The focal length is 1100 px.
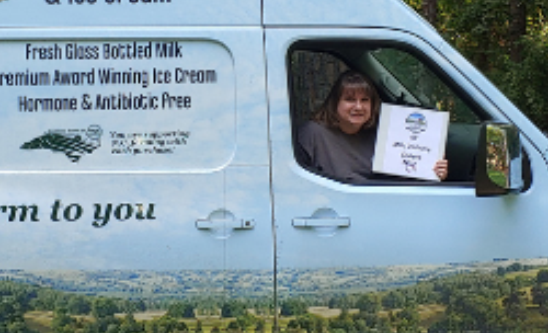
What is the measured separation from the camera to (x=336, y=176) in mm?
4732

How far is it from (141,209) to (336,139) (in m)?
0.95

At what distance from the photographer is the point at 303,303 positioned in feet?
15.0

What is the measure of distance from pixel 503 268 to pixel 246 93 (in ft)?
4.29

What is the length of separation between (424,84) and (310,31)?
60cm

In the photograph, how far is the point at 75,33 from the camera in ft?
14.7

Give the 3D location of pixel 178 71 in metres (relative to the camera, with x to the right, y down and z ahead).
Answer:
(-0.40, -0.40, 4.55)

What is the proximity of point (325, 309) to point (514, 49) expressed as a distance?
17411 millimetres

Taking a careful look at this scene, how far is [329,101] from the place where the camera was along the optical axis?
5025mm

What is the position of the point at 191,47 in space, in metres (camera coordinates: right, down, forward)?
(-0.34, -0.50, 4.56)

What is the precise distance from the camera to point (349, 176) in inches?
188

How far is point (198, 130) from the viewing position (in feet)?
14.9

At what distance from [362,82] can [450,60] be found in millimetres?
437

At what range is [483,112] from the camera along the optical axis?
478 centimetres

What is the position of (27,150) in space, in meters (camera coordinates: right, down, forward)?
(-1.01, -0.07, 4.44)

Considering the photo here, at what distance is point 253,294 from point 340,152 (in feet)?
2.51

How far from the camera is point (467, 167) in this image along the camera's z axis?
491 cm

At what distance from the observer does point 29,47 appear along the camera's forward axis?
14.6ft
